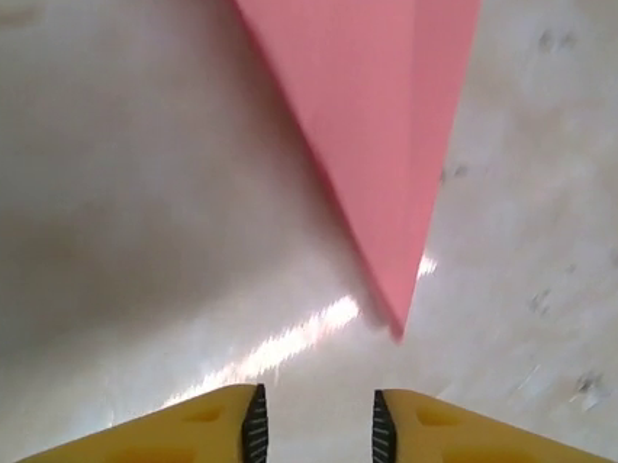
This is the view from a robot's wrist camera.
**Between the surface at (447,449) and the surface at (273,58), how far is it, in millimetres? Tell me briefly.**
Around 95 millimetres, point to point.

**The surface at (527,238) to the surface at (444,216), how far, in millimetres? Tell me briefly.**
Approximately 32 millimetres.

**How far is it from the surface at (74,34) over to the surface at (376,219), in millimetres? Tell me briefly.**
They're about 83 millimetres apart.

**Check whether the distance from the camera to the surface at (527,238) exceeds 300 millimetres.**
No

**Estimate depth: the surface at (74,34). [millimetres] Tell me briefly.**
Estimated at 116 millimetres.

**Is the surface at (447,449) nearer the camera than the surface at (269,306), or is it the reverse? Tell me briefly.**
The surface at (447,449) is in front.

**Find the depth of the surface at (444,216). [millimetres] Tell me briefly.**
Approximately 158 millimetres.

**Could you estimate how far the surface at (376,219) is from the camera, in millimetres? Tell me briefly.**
The camera is 149 millimetres from the surface at (376,219).

